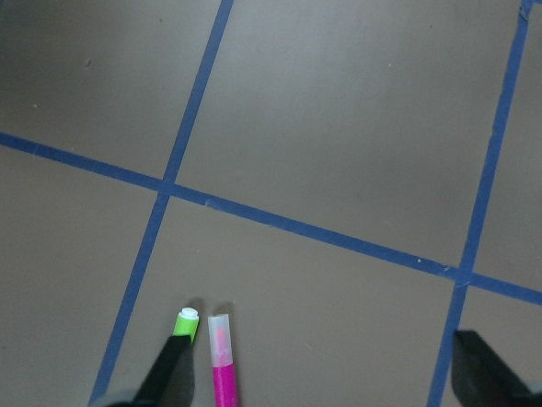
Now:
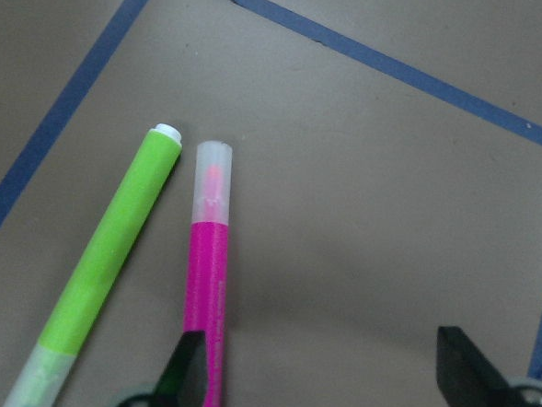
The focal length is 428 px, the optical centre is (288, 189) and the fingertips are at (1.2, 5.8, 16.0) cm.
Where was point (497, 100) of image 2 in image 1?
[396, 245]
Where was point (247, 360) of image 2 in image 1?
out of view
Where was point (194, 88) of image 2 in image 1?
[200, 274]
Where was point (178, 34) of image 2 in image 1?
[184, 238]
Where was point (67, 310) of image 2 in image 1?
out of view
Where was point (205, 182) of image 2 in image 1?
[216, 342]
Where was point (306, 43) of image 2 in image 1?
[265, 228]
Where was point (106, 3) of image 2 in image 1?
[137, 227]
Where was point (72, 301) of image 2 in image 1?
out of view
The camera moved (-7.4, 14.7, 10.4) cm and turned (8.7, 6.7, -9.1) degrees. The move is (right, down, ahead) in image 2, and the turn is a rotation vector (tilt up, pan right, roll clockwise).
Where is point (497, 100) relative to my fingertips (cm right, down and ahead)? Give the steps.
Same point in image 1: (396, 245)
Lens distortion: small
Without the rotation = (396, 245) rotated by (-8.7, -6.7, 9.1) degrees = (331, 324)
Shift in y = 324 - 100 = 224 px
Pixels from centre = 324 - 189 = 135 px
Depth = (focal length * move down - pixels from centre * move ahead) / shift = (428 * 14.7 - 135 * 10.4) / 224 = (6291.6 - 1404) / 224 = 4887.6 / 224 = 21.8 cm
Right of the camera = (x - centre x) * depth / focal length = (497 - 288) * 21.8 / 428 = 10.6 cm
Down from the camera = (y - centre y) * depth / focal length = (100 - 189) * 21.8 / 428 = -4.5 cm
From the fingertips = (right, down, depth) - fingertips = (10.6, -4.5, 21.8) - (1.2, 5.8, 16.0) = (9.4, -10.3, 5.8) cm
Between the fingers? no
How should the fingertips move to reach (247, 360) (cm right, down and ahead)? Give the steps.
Same point in image 1: out of view, so can't triangulate
Estimated depth ~ 17.5 cm
Right of the camera = (x - centre x) * depth / focal length = (247 - 288) * 17.5 / 428 = -1.7 cm
Down from the camera = (y - centre y) * depth / focal length = (360 - 189) * 17.5 / 428 = 7.0 cm
From the fingertips = (right, down, depth) - fingertips = (-1.7, 7.0, 17.5) - (1.2, 5.8, 16.0) = (-2.9, 1.2, 1.5) cm
Between the fingers? maybe
